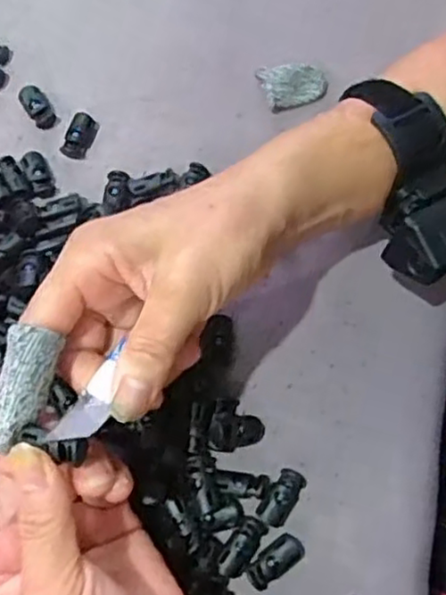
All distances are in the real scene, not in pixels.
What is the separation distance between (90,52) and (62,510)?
0.29 m

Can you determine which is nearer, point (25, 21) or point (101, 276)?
point (101, 276)

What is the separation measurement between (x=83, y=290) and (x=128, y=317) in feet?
0.11

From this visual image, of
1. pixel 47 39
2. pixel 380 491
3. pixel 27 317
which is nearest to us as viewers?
pixel 27 317

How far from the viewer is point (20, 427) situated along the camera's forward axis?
272 millimetres

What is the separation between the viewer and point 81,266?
0.28 metres

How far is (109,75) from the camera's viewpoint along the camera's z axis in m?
0.42

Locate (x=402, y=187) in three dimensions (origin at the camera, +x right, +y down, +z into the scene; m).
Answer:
(0.091, -0.056, 0.327)

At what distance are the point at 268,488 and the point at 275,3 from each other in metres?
0.31

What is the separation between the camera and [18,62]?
0.42 metres

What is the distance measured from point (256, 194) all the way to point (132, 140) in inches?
5.69

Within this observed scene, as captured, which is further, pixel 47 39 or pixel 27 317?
pixel 47 39

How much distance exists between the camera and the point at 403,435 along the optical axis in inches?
14.14

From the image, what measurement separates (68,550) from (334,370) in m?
0.17

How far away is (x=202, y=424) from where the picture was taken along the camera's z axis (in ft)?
1.16

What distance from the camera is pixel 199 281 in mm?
274

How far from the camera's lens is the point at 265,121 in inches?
16.08

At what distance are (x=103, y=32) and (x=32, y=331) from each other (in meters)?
0.25

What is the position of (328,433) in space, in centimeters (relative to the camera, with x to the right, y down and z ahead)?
(5.7, 7.1, 36.1)

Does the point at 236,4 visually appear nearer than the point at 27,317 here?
No

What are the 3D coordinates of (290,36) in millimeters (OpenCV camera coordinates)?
(45, -176, 426)

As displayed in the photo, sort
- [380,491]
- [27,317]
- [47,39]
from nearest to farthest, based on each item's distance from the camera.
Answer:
1. [27,317]
2. [380,491]
3. [47,39]

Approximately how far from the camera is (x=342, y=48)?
16.62 inches
